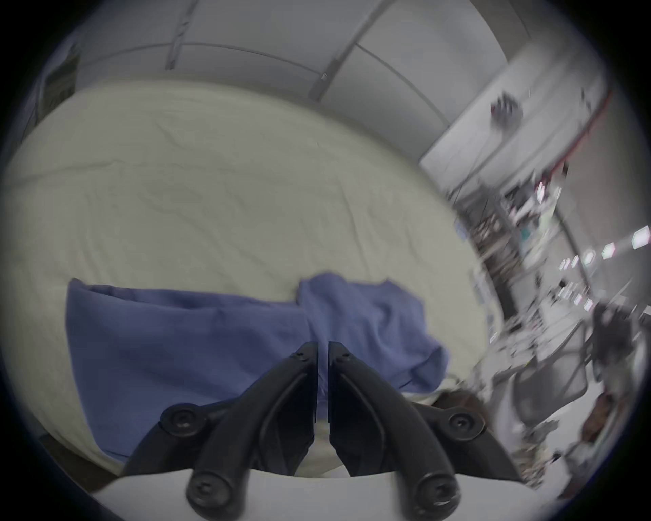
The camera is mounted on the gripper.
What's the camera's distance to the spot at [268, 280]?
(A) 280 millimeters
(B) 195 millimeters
B
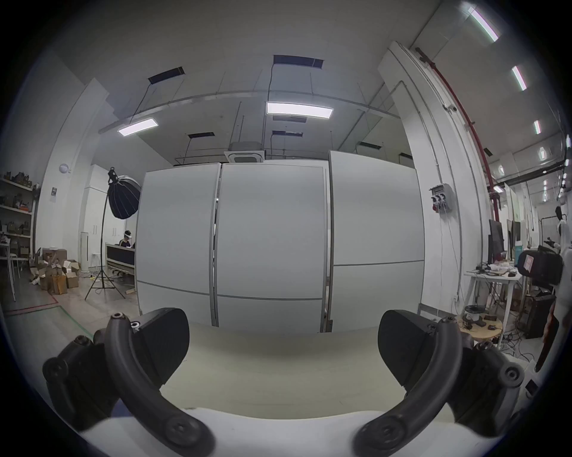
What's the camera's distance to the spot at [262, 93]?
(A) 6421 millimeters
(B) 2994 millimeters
B
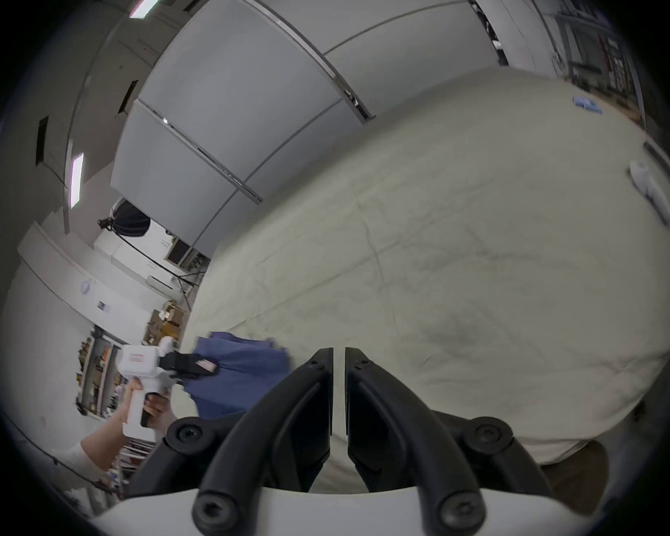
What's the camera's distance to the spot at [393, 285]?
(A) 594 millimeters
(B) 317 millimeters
B
